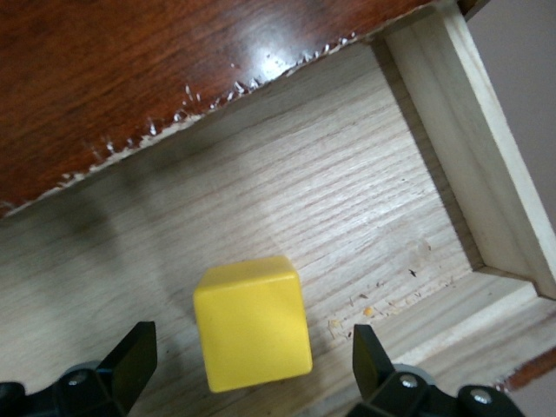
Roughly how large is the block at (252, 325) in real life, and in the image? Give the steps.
Physical size ≈ 6.1 cm
Endpoints: (241, 263), (263, 382)
Size in the image = √((263 − 241)² + (382 − 263)²) = 121 px
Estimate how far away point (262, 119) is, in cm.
19.8
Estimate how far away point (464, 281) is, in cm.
21.0
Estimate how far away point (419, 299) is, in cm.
21.2
